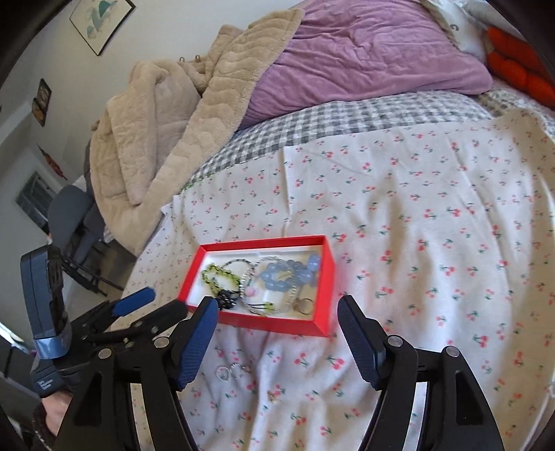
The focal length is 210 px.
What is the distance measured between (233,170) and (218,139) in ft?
0.65

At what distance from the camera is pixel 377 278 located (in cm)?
21.6

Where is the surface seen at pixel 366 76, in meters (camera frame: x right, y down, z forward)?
(0.221, -0.422, 0.380)

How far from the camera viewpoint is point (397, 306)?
18.6 centimetres

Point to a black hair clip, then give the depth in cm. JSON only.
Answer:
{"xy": [225, 300], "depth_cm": 21.9}

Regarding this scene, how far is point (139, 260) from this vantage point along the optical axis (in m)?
0.49

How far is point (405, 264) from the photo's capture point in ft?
0.66

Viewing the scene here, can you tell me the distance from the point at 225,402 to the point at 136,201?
27.69 inches

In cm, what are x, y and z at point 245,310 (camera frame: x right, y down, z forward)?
(-3.6, 7.3, 22.5)

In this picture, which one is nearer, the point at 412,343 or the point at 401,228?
the point at 412,343

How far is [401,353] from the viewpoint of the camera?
0.06m

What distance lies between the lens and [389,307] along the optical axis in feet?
0.63

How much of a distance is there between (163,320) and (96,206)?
128.9cm

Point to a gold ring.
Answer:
(303, 305)

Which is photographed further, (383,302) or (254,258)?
(254,258)

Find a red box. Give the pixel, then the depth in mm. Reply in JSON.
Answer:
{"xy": [277, 320], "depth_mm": 187}

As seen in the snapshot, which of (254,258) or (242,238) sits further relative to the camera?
(242,238)

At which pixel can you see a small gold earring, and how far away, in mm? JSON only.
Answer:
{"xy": [272, 396], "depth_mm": 187}

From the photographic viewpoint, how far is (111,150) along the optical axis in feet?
1.93

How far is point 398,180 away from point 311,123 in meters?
0.23

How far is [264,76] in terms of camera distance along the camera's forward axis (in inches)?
18.06
